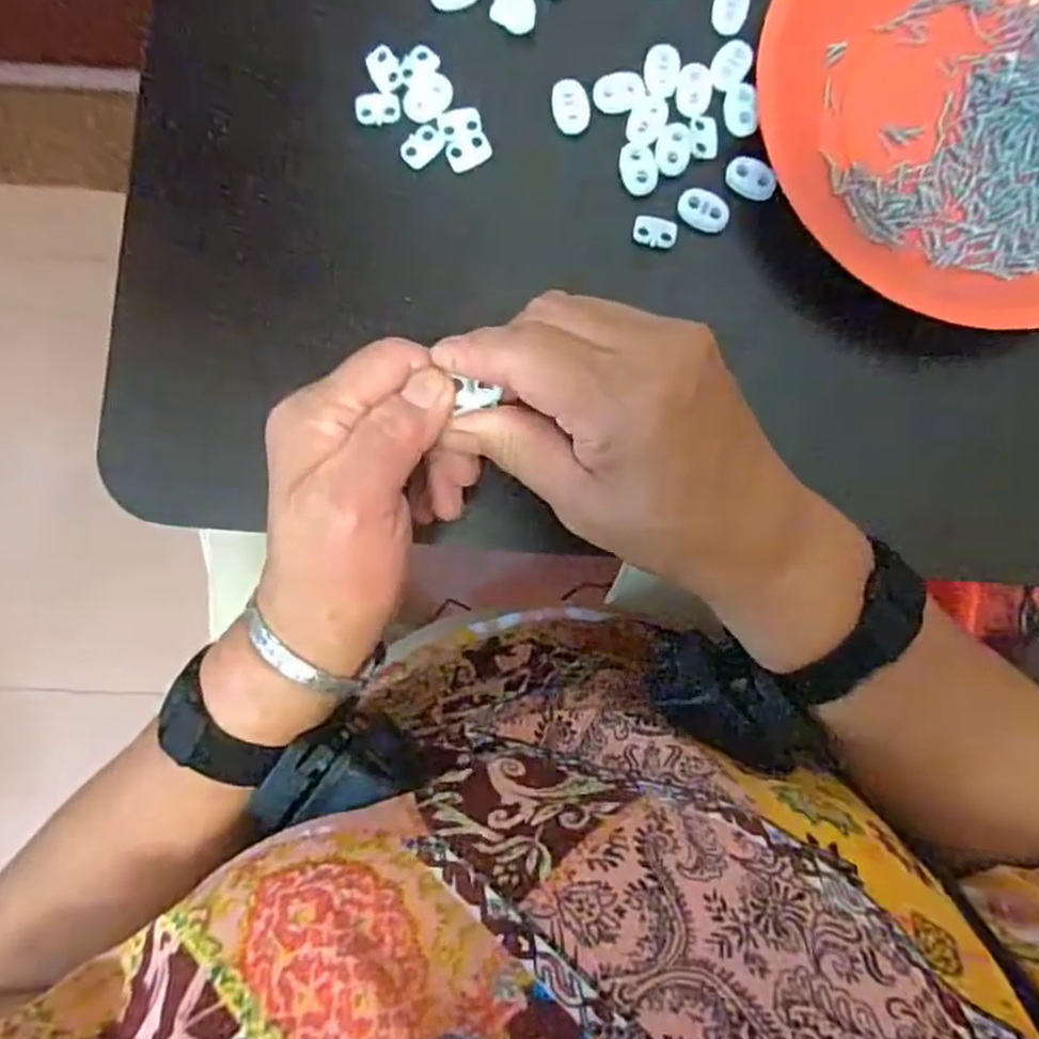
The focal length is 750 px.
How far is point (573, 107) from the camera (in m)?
0.32
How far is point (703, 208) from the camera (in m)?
0.32
